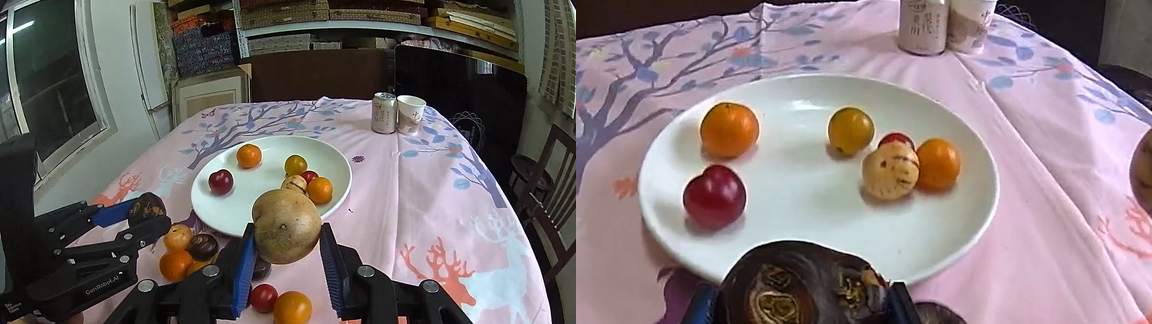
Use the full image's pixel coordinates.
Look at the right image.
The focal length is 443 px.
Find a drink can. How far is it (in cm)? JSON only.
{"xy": [922, 16], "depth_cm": 51.5}
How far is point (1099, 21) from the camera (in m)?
1.295
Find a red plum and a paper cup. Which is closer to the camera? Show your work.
Red plum: pixel (715, 196), depth ≈ 27.6 cm
Paper cup: pixel (972, 19), depth ≈ 51.7 cm
Comparison: 27.6 < 51.7
Answer: red plum
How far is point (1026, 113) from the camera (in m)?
0.416
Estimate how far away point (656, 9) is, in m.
1.147
